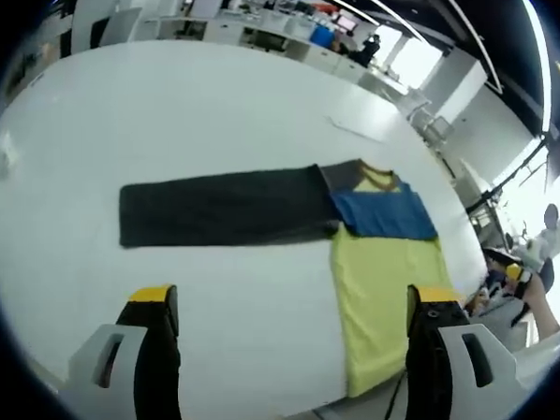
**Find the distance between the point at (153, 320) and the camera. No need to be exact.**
Approximately 0.07 m

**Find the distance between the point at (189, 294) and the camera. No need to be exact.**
Approximately 0.19 m

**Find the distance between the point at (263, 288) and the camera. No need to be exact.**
Approximately 0.22 m

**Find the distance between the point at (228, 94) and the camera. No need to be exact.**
Approximately 0.41 m

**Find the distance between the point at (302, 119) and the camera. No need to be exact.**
Approximately 0.45 m

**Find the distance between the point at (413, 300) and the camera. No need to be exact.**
Approximately 0.08 m

